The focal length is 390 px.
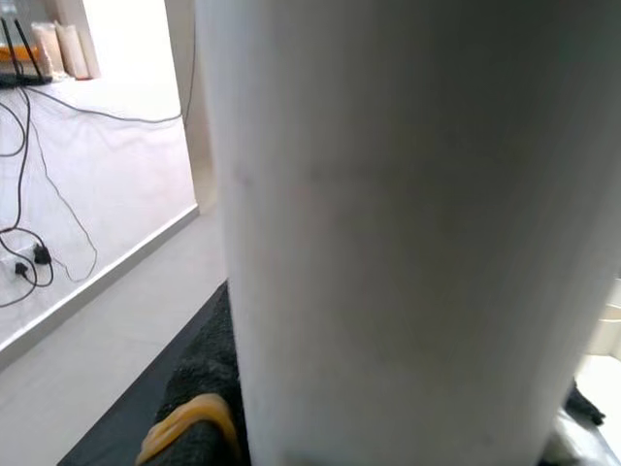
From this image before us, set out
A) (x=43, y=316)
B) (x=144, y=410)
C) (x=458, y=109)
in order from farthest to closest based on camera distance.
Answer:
(x=43, y=316) → (x=144, y=410) → (x=458, y=109)

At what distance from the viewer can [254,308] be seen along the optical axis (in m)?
0.060

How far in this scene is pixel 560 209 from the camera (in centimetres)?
4.6

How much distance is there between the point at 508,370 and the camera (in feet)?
0.179

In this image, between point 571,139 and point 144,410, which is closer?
point 571,139

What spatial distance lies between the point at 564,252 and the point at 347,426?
0.040m

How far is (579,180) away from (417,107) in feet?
0.069

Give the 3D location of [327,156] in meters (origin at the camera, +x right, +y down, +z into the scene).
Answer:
(0.002, -0.009, 0.047)

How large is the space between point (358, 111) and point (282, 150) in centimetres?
1.1

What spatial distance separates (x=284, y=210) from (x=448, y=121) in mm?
23

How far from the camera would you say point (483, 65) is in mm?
41

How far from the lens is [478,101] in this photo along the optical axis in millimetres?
42

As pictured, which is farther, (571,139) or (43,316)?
(43,316)

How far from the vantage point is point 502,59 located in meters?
0.040

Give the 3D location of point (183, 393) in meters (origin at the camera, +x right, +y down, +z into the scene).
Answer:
(-0.021, 0.028, 0.066)

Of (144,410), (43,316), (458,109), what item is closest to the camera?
(458,109)

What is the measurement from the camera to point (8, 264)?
1.115 metres

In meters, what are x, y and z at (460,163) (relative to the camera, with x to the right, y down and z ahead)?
(0.017, -0.007, 0.044)

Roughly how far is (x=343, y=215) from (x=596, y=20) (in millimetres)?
33

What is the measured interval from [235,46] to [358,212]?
25 mm

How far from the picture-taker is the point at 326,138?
4.7 cm

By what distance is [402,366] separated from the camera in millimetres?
55

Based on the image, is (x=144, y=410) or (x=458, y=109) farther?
(x=144, y=410)
